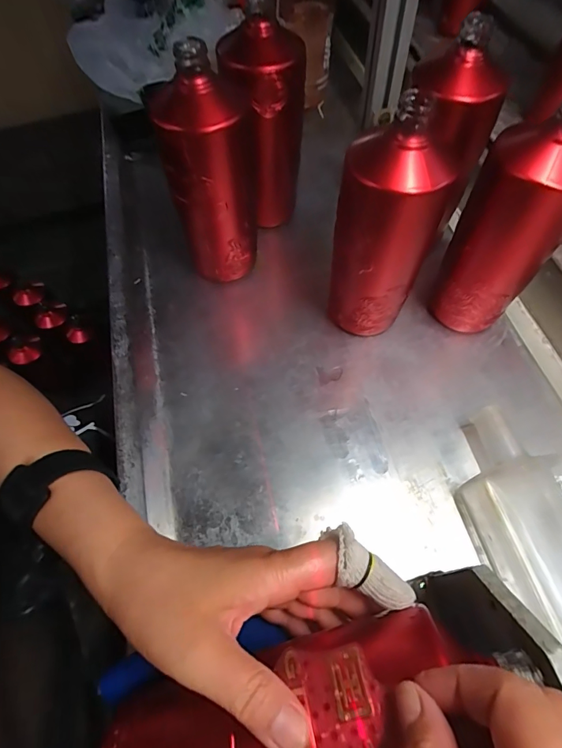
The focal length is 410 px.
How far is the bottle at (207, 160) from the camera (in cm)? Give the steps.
Edge pixels: (179, 40), (243, 276)
Physical size ≈ 23.7 cm
Size in the image = √((243 - 179)² + (276 - 40)²) = 245 px
Distance from the camera = focal length · physical size / size in the image = 410 · 23.7 / 245 = 39.7 cm
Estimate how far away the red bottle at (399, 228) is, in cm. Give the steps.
Edge pixels: (428, 97), (343, 330)
Physical size ≈ 21.7 cm
Size in the image = √((428 - 343)² + (330 - 97)²) = 248 px
Distance from the camera = focal length · physical size / size in the image = 410 · 21.7 / 248 = 35.9 cm
